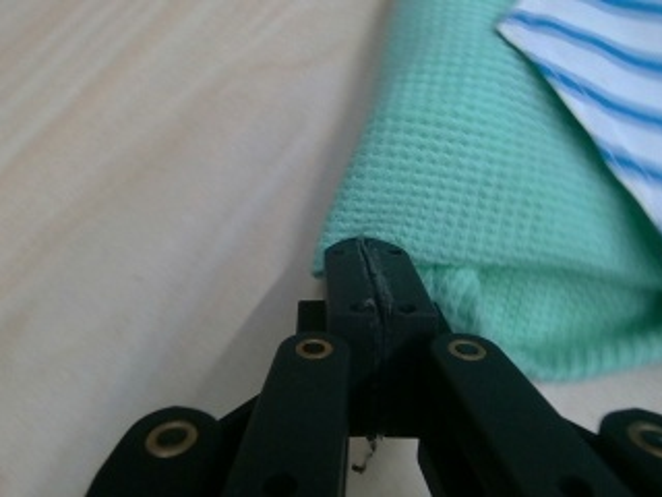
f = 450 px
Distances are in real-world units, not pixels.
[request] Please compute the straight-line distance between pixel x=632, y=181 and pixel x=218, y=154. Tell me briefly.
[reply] approx 10.2cm
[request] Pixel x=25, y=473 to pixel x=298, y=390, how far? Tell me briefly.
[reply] About 8.1cm, straight-line.
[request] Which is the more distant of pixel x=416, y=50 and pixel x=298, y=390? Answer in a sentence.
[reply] Pixel x=416, y=50 sits farther back.
